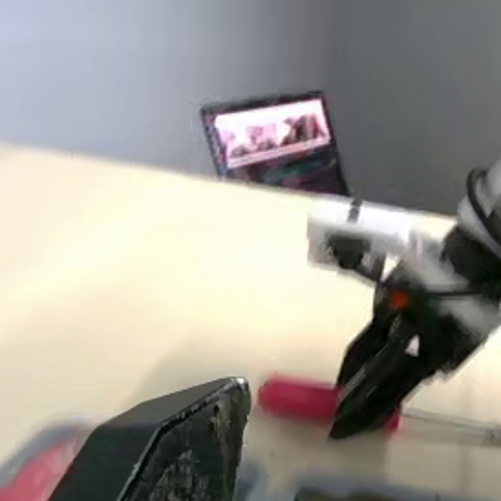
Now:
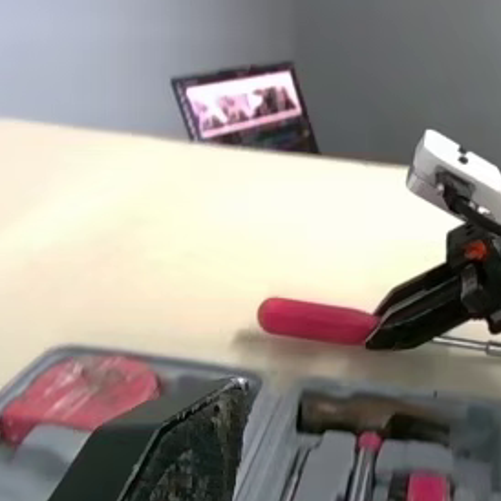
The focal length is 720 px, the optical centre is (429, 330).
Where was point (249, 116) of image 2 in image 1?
[277, 144]
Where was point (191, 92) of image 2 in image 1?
[219, 120]
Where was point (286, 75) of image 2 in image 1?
[316, 104]
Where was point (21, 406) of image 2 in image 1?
[8, 494]
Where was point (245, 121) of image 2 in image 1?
[273, 149]
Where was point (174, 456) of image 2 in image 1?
on the gripper
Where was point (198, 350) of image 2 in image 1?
hidden
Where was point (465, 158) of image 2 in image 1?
moved
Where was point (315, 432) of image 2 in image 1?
out of view
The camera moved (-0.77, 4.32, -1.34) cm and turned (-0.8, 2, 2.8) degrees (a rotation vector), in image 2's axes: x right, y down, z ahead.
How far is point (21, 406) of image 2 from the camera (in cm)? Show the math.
In image 1: (8, 494)
Lens distortion: too large to triangulate
Depth ~ 31.8 cm
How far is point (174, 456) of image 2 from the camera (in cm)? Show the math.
In image 1: it moves with the camera, so can't triangulate
Depth ~ 7.5 cm
